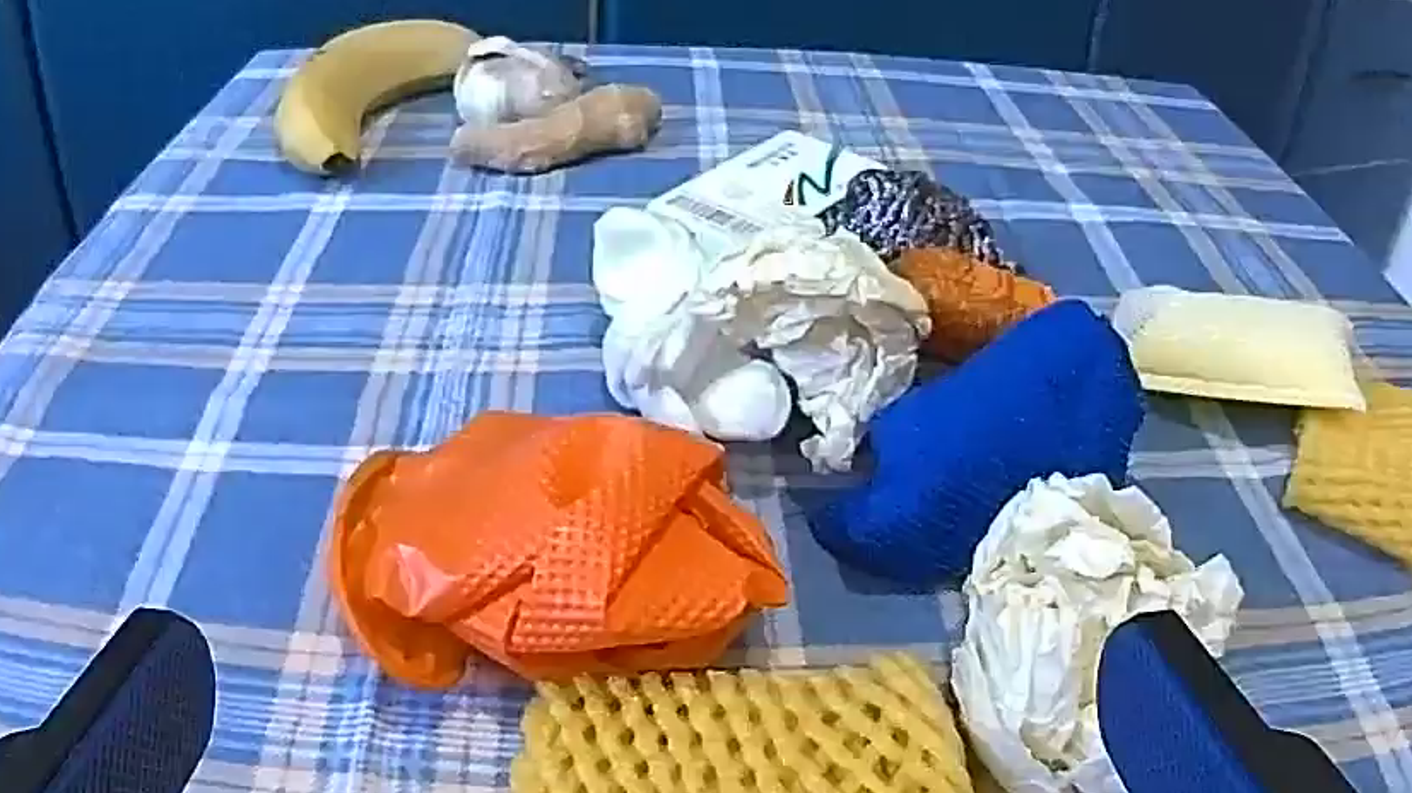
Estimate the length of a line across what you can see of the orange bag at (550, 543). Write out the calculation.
Real size: about 9.5 cm
Opposite edges: (331, 559), (762, 528)
Size in the image = sqrt((762 - 331)^2 + (559 - 528)^2) = 432 px
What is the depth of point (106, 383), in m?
0.302
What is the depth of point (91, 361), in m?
0.312
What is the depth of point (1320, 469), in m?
0.265
